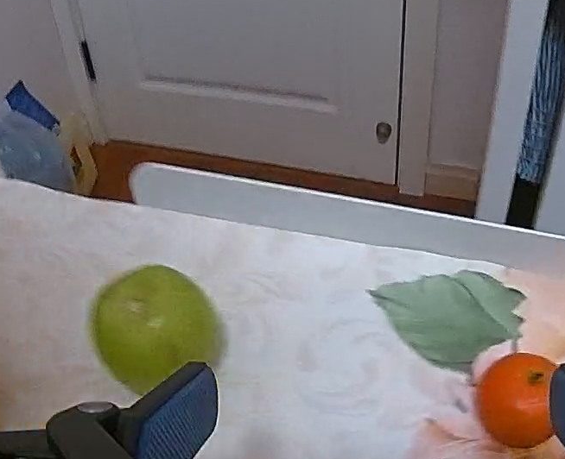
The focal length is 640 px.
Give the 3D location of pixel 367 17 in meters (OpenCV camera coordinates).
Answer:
(0.153, -0.399, 1.160)

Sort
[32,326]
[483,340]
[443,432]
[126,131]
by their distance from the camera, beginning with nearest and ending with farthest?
[443,432] < [483,340] < [32,326] < [126,131]

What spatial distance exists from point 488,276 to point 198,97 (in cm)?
124.6

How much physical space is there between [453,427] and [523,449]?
31mm

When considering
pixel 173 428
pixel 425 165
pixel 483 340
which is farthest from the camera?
pixel 425 165

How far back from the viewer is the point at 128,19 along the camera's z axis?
135.5 centimetres

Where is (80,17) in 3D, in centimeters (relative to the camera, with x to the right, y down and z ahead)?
(-48.1, -48.6, 139.8)

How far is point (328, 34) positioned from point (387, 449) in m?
1.081

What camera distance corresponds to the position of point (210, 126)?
1.507 m

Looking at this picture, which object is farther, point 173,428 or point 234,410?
point 234,410

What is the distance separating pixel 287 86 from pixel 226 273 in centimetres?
108.0

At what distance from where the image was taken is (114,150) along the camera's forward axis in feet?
5.357

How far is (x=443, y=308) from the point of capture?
0.285m

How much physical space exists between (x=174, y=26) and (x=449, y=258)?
3.853 ft

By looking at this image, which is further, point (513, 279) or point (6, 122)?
point (6, 122)

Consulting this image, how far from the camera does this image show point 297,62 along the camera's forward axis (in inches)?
50.95

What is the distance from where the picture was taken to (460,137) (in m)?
1.289

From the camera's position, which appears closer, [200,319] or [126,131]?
[200,319]

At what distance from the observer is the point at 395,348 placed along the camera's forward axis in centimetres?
28.0

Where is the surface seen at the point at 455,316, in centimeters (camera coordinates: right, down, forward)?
(7.8, 3.9, 28.2)

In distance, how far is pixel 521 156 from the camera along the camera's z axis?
13.37 inches

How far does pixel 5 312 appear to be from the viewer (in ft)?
1.022
